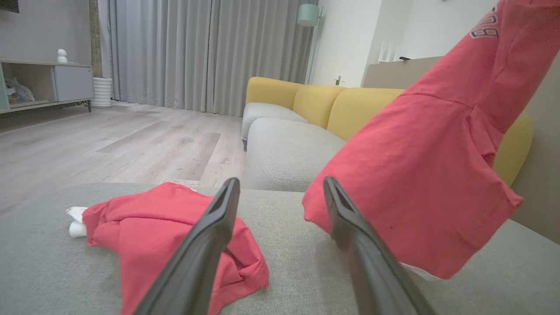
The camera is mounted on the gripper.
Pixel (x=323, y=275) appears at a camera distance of 25 cm.
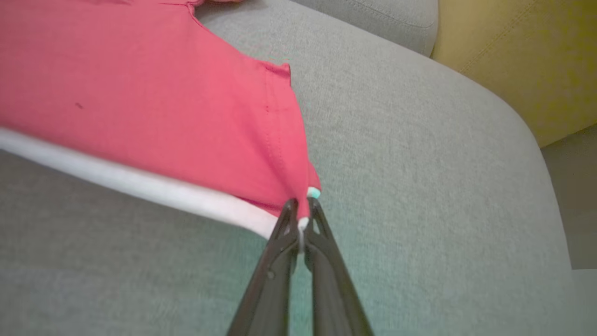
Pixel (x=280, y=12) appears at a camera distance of 26 cm.
